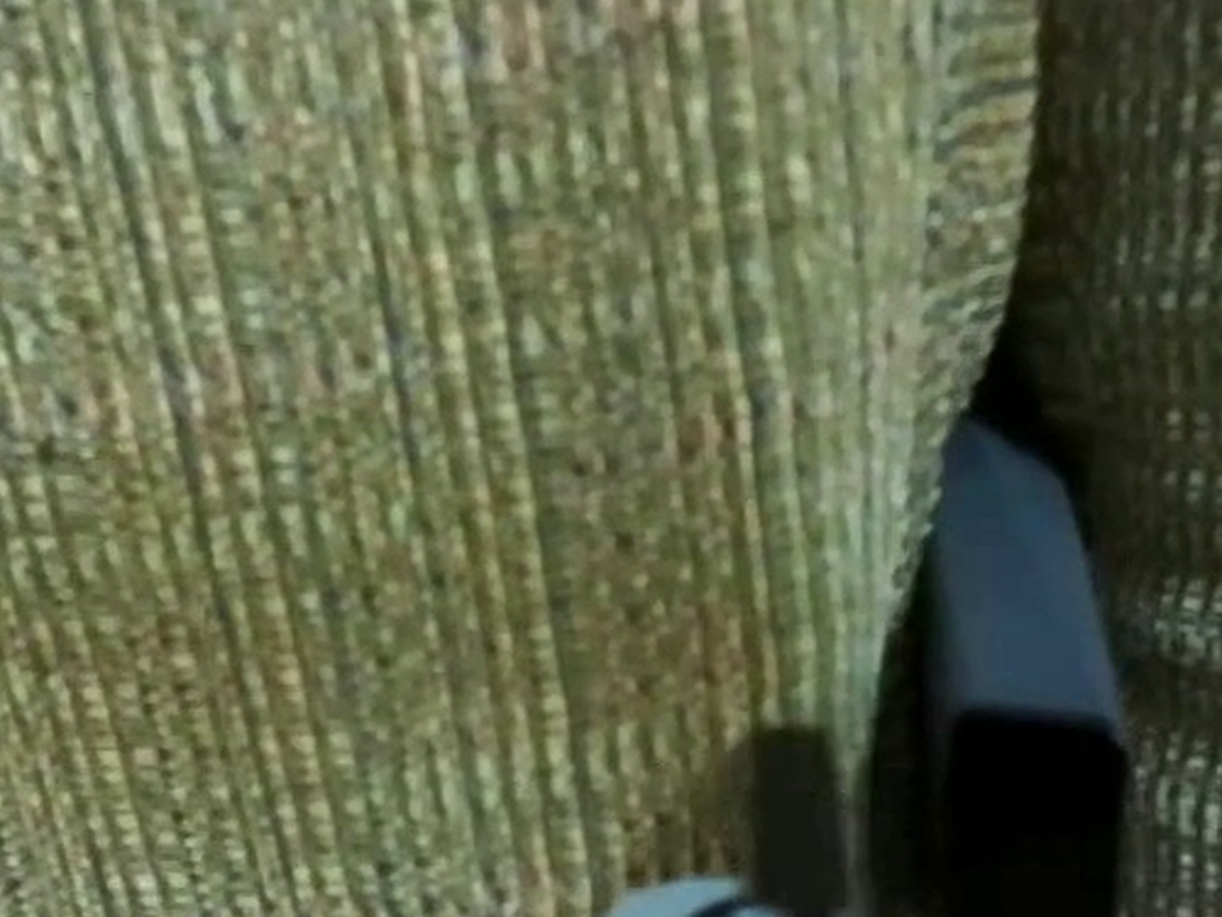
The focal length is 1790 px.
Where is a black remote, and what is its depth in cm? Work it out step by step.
Location: (1027, 751)
Opposite edges: (926, 784), (1128, 788)
Size in pixels = √((1128 − 926)² + (788 − 784)²) = 202 px
True size ≈ 1.8 cm
Distance from the camera = focal length × true size ÷ size in pixels = 1790 × 1.8 ÷ 202 = 16.0 cm
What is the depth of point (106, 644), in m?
0.17
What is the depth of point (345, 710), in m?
0.17
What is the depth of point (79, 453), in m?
0.17
